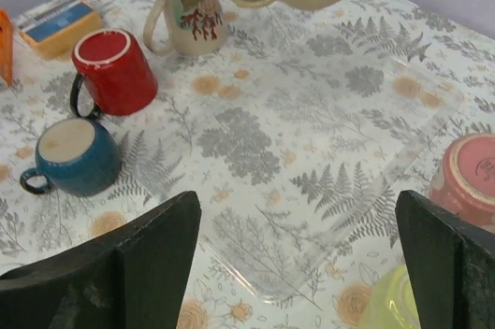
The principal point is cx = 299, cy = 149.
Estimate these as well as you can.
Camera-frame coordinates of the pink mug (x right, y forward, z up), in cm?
(15.9, 34.7, -3.4)

